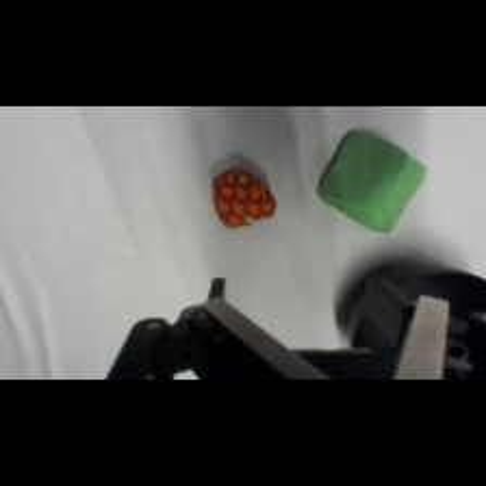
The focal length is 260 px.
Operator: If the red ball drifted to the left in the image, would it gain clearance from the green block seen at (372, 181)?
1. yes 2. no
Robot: 1.
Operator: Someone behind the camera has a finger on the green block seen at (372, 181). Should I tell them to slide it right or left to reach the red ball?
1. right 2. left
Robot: 2.
